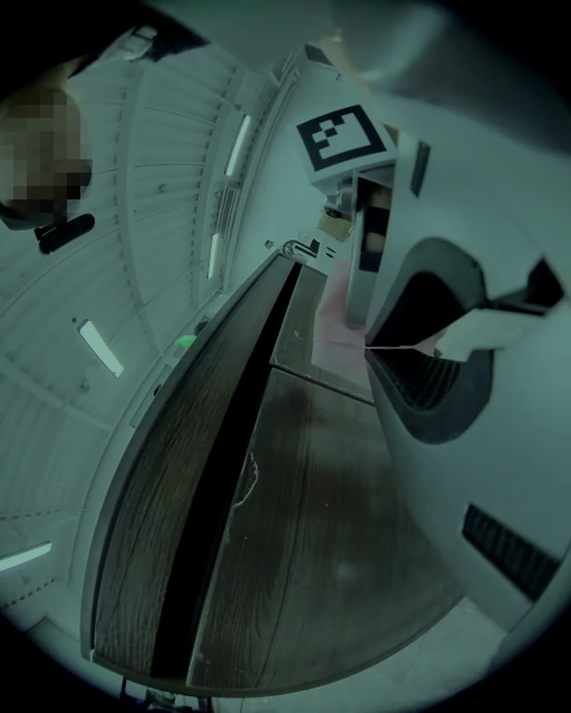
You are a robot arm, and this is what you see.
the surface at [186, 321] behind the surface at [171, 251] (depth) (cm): 170
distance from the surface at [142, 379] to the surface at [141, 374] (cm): 10
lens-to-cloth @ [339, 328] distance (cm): 16
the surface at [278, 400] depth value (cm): 18
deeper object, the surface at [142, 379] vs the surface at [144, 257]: surface at [142, 379]
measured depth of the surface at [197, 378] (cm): 16
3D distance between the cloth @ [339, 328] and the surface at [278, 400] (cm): 10
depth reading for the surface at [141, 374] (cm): 296
